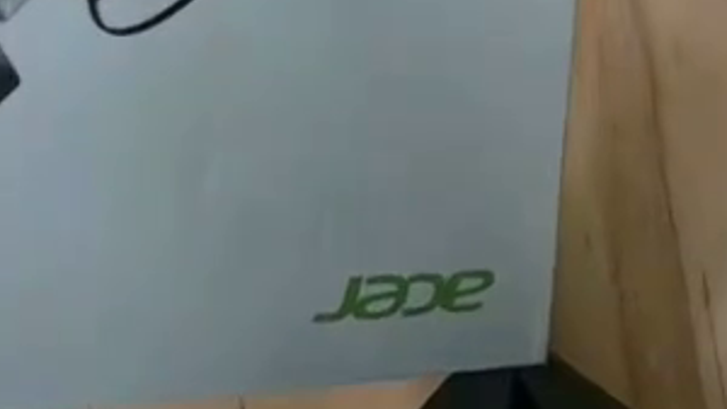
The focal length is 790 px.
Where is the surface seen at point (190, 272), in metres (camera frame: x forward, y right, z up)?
(0.081, -0.017, -0.007)

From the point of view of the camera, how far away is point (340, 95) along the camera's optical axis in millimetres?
79

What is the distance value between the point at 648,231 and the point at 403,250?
3.7 centimetres

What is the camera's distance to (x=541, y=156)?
0.083m

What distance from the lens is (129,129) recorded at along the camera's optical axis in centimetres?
7.8

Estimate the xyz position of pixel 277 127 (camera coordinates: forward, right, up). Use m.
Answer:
(0.079, -0.008, 0.008)

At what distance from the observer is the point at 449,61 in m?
0.080

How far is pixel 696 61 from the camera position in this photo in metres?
0.100

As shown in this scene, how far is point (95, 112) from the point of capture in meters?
0.078

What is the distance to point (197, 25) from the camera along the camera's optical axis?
7.7 centimetres

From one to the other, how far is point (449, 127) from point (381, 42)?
0.43 inches

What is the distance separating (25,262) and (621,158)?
0.233 feet

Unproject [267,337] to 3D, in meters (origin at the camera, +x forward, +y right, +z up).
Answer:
(0.083, -0.010, -0.014)

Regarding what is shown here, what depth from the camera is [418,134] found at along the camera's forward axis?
81 mm

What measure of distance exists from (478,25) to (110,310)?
0.047 metres

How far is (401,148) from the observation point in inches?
3.18

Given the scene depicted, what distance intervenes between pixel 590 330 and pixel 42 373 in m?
0.065
